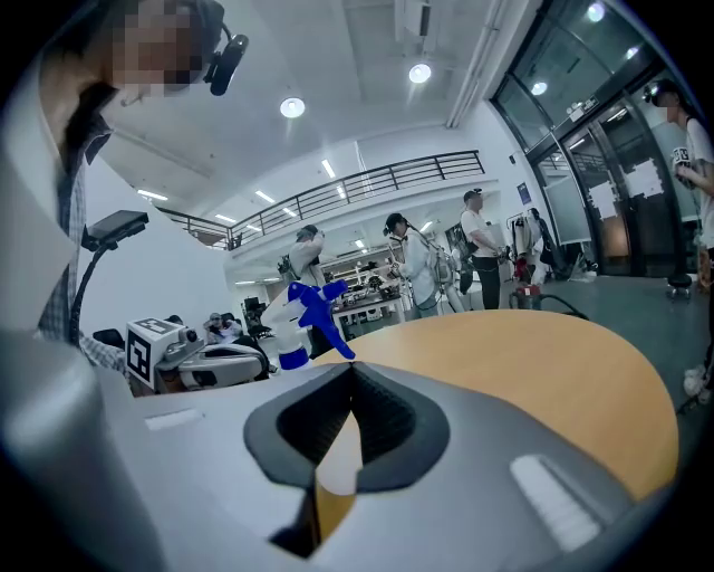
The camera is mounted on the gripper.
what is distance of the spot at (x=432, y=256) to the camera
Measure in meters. The spot at (x=432, y=256) sits about 1.642 meters away.
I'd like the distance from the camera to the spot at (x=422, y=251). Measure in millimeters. I'd estimate 1545 millimeters.
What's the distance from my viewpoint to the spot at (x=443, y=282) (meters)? It's roughly 1.727 meters from the lens.
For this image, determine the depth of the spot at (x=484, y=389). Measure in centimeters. Close to 28.2 centimeters.
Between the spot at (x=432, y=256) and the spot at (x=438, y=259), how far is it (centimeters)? Approximately 12.1 centimeters.
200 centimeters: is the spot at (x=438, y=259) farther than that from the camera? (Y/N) N.
